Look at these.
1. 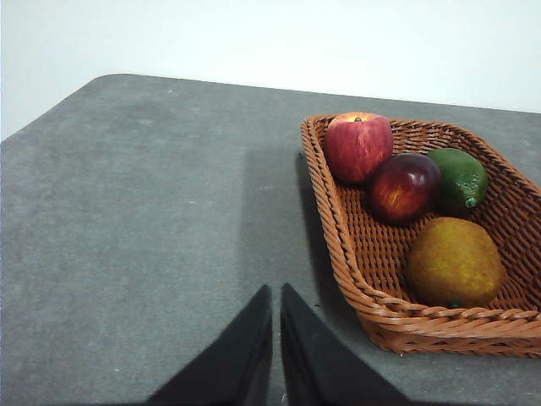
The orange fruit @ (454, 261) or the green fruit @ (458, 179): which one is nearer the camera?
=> The closer one is the orange fruit.
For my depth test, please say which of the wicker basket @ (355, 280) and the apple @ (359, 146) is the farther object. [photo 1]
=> the apple
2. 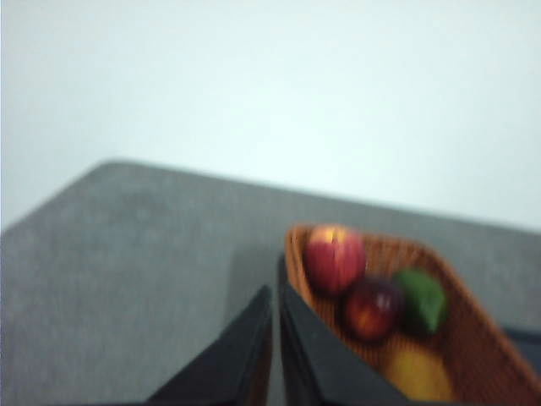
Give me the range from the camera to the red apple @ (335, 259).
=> Looks like 0.41 metres.
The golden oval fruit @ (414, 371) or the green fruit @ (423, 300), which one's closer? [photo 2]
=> The golden oval fruit, it seems.
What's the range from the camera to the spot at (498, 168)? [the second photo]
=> That's 0.77 metres.
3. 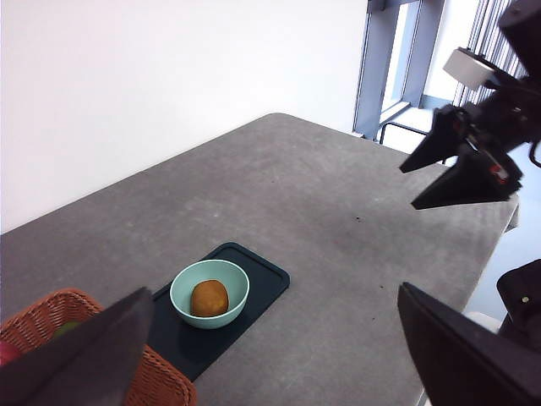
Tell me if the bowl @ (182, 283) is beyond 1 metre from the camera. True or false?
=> False.
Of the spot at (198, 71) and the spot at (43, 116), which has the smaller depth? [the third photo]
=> The nearer one is the spot at (43, 116).
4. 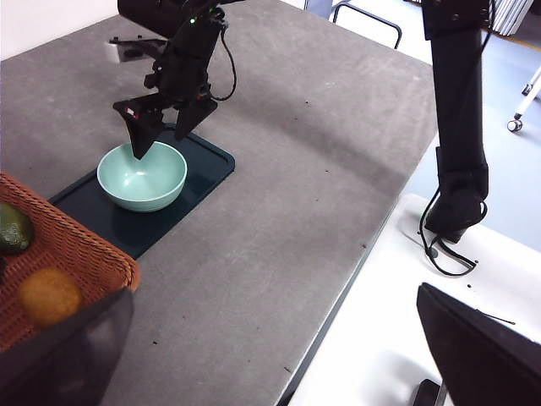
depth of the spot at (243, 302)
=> I'd estimate 0.50 metres.
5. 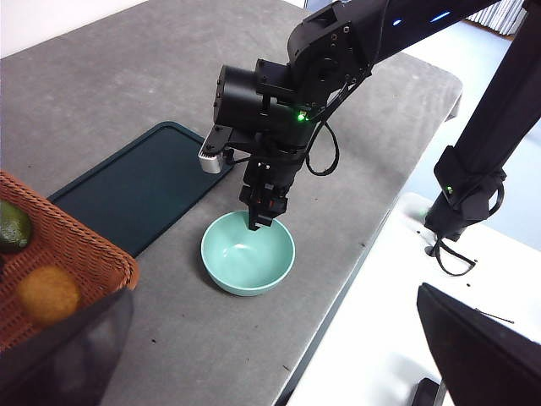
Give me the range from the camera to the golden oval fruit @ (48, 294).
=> Its depth is about 0.42 metres.
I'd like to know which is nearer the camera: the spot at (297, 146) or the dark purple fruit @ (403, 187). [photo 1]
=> The dark purple fruit @ (403, 187) sits closer.
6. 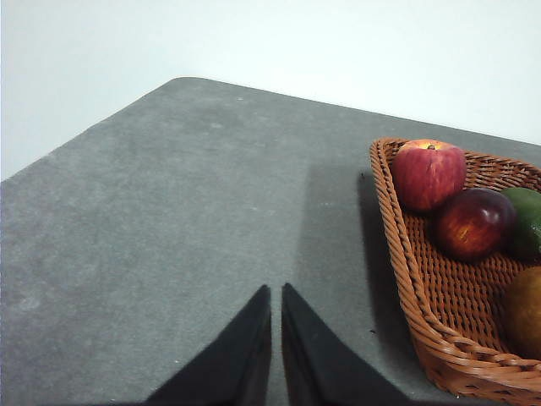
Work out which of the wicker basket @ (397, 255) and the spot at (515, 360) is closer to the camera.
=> The nearer one is the spot at (515, 360).
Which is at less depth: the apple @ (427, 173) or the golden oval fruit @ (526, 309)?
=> The golden oval fruit sits closer.
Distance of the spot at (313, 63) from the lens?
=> The camera is 0.68 metres from the spot at (313, 63).
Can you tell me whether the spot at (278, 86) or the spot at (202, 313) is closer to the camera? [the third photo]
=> The spot at (202, 313) sits closer.
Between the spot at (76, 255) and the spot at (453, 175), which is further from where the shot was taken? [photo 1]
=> Probably the spot at (453, 175).
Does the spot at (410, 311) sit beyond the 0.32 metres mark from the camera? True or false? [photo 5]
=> True.
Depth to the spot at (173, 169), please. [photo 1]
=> Looks like 0.42 metres.
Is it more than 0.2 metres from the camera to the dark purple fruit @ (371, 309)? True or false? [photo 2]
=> True.
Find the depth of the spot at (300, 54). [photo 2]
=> About 0.67 metres.
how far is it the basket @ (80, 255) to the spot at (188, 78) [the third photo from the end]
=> About 0.26 metres, straight-line.
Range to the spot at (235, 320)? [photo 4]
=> The camera is 0.48 metres from the spot at (235, 320).
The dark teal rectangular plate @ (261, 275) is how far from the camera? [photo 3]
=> I'd estimate 0.69 metres.
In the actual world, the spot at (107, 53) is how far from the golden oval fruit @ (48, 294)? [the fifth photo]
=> My estimate is 0.58 metres.
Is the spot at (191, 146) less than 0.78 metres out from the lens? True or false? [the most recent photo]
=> True.
